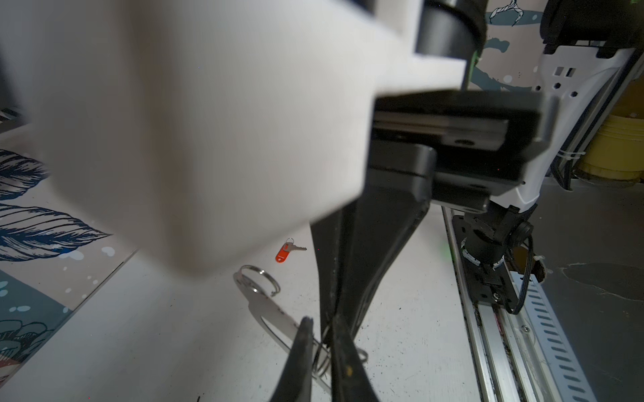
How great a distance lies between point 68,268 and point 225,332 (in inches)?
14.46

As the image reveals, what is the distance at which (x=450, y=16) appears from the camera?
0.269 ft

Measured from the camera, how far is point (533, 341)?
0.341 m

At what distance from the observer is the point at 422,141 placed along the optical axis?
0.082 m

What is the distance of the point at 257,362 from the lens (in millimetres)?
353

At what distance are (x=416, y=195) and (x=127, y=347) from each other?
0.538m

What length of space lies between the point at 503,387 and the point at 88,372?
0.627 meters

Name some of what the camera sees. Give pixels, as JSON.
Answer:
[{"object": "red-tagged key", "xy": [284, 252]}]

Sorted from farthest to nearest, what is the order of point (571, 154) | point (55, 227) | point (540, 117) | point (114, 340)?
1. point (571, 154)
2. point (55, 227)
3. point (114, 340)
4. point (540, 117)

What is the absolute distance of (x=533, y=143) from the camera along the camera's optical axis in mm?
63

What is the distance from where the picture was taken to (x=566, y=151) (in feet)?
1.836

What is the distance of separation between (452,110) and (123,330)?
579 mm

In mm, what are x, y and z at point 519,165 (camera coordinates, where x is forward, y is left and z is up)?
(76, -67, 10)

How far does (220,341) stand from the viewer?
1.250ft

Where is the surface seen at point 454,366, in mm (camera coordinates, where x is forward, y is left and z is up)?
(330, -196, -233)

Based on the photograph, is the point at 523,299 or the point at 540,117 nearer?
the point at 540,117

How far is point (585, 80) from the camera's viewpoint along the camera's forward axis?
0.811ft
